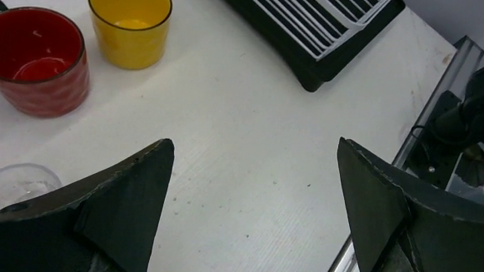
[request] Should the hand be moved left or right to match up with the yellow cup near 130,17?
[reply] left
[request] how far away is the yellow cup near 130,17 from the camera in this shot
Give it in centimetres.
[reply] 42.5 cm
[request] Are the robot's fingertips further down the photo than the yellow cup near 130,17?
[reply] yes
